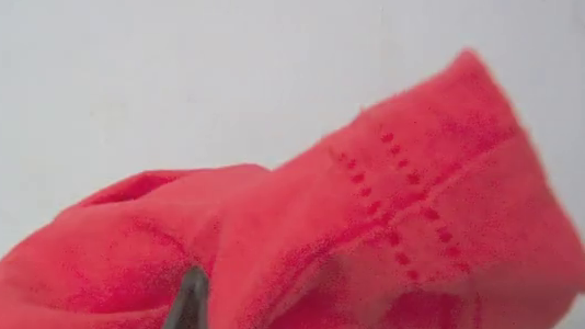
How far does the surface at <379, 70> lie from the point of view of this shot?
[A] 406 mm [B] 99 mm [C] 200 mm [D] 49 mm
A
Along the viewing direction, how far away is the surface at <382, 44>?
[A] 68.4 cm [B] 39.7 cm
B
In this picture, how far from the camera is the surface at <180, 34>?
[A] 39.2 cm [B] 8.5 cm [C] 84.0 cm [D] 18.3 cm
A
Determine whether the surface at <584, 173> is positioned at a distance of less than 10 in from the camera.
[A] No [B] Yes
A
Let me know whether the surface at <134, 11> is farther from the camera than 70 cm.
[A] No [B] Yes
A
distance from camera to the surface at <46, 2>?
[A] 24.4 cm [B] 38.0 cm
B
